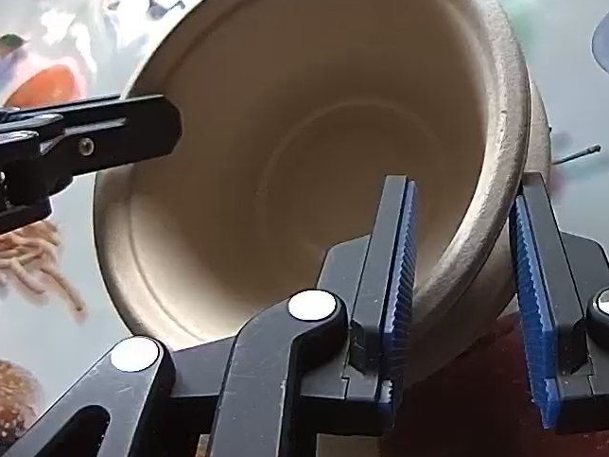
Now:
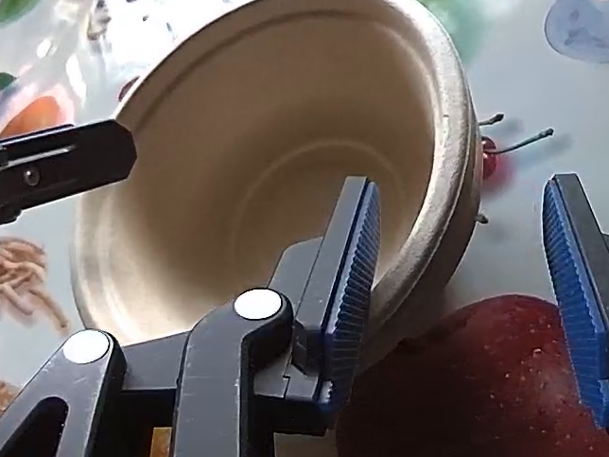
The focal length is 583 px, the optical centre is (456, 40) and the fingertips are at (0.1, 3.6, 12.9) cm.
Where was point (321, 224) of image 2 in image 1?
[367, 222]
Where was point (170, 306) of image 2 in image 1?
[195, 291]
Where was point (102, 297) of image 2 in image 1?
[133, 282]
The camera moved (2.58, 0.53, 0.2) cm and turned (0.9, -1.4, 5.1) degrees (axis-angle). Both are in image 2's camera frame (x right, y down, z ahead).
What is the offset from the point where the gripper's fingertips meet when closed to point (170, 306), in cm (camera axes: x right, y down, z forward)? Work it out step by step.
Match in image 1: (195, 291)
Lens distortion: too large to triangulate
Depth by eye ≈ 14.5 cm
Right of the camera ≈ -8.5 cm
Down from the camera ≈ 7.9 cm
From the fingertips = (right, down, depth) - fingertips = (-8.5, 7.9, 14.5) - (0.1, 3.6, 12.9) = (-8.6, 4.3, 1.6) cm
Between the fingers? no
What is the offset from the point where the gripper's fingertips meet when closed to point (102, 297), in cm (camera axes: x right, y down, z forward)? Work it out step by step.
Match in image 1: (133, 282)
Lens distortion: too large to triangulate
Depth by eye ≈ 13.1 cm
Right of the camera ≈ -10.0 cm
Down from the camera ≈ 7.3 cm
From the fingertips = (right, down, depth) - fingertips = (-10.0, 7.3, 13.1) - (0.1, 3.6, 12.9) = (-10.1, 3.7, 0.2) cm
Between the fingers? no
